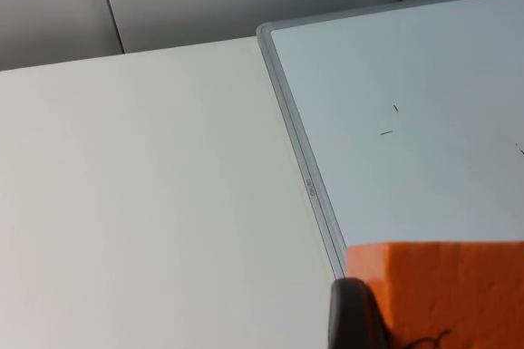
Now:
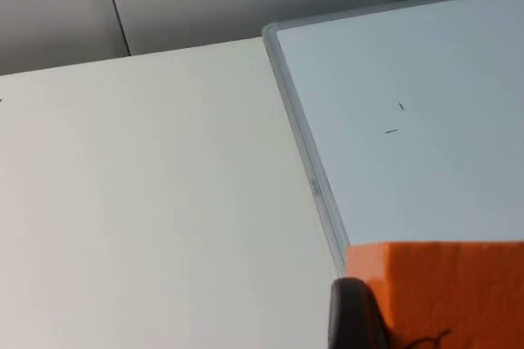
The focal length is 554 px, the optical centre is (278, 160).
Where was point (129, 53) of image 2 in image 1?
[123, 50]
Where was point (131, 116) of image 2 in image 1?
[125, 115]
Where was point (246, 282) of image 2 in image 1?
[241, 283]
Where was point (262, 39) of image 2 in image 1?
[256, 38]
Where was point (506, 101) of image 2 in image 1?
[499, 103]
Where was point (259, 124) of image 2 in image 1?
[254, 124]
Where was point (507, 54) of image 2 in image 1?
[500, 57]
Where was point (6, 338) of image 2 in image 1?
[1, 338]
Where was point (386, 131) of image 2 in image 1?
[381, 133]
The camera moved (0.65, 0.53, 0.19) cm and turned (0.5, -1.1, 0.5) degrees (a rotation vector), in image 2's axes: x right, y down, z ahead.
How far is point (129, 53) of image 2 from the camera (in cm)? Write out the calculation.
Same point in image 1: (123, 50)
Lens distortion: small
Without the rotation = (123, 50) rotated by (-0.5, 1.1, -0.5) degrees = (134, 57)
Parallax in x = 134 − 129 = 5 px, too small to triangulate
Depth by eye ≈ 77.8 cm
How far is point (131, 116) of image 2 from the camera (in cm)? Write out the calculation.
Same point in image 1: (125, 115)
Lens distortion: small
Without the rotation = (125, 115) rotated by (-0.5, 1.1, -0.5) degrees = (136, 121)
Parallax in x = 136 − 131 = 5 px, too small to triangulate
Depth by eye ≈ 63.7 cm
